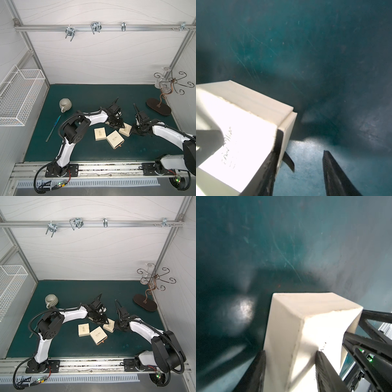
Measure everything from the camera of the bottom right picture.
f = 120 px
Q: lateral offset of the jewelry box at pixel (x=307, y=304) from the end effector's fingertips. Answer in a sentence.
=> Measured left/right from the fingertips, the jewelry box at pixel (x=307, y=304) sits 1.1 cm to the right.
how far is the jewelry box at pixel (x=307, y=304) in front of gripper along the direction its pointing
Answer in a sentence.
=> The axial distance from the jaws to the jewelry box at pixel (x=307, y=304) is 1.0 cm.
